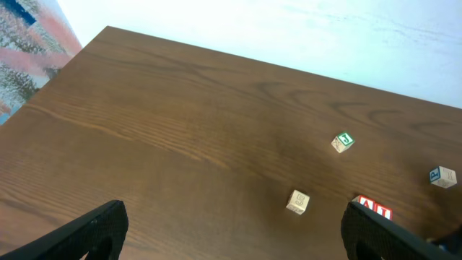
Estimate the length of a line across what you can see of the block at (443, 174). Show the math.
True span ~ 3.9 cm
Edge pixels: (440, 186), (446, 168)
Apparent span = sqrt((446 - 440)**2 + (186 - 168)**2) = 19 px
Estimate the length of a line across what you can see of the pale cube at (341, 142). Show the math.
True span ~ 4.3 cm
Edge pixels: (335, 149), (349, 135)
Apparent span = sqrt((349 - 335)**2 + (149 - 135)**2) = 20 px
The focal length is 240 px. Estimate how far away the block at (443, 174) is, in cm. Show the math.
Depth = focal length * true span / apparent span = 240 * 3.9 / 19 = 49.3 cm
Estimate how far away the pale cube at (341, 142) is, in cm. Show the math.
Depth = focal length * true span / apparent span = 240 * 4.3 / 20 = 51.6 cm
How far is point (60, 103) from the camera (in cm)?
55.9
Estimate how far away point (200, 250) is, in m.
0.399
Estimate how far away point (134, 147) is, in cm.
50.2
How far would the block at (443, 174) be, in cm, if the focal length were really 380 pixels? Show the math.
Depth = focal length * true span / apparent span = 380 * 3.9 / 19 = 78.0 cm
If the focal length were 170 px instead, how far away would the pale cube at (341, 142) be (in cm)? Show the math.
Depth = focal length * true span / apparent span = 170 * 4.3 / 20 = 36.5 cm
